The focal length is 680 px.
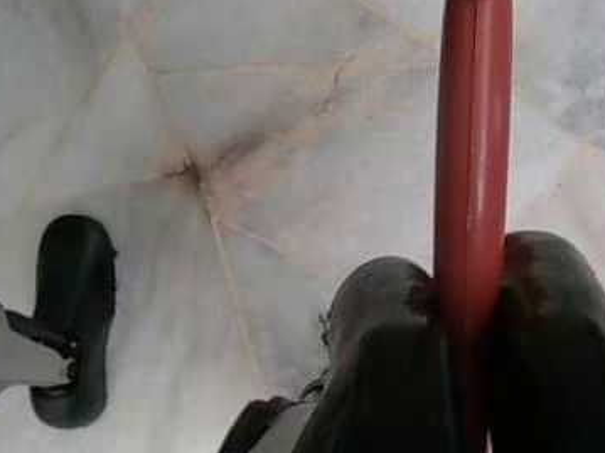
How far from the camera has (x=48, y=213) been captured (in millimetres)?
644

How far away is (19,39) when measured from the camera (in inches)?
25.43

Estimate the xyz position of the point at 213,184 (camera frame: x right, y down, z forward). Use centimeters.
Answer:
(-8.0, -3.9, 62.8)

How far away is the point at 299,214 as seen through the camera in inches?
24.42

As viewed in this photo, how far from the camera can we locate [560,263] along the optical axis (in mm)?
82

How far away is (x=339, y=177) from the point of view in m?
0.62

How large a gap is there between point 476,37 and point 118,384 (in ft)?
2.00

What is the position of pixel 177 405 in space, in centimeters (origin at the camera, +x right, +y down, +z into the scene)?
(-11.5, 16.6, 62.9)

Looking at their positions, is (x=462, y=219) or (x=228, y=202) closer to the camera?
(x=462, y=219)

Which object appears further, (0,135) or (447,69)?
(0,135)

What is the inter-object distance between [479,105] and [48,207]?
0.62 metres

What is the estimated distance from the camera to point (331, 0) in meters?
0.62

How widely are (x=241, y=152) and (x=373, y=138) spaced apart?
0.12 meters

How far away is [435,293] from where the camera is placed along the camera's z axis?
8.2 centimetres

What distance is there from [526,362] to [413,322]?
0.52 inches

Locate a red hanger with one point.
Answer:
(479, 63)

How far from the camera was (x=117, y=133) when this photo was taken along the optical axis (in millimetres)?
638

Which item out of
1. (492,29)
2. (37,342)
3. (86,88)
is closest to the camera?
(492,29)
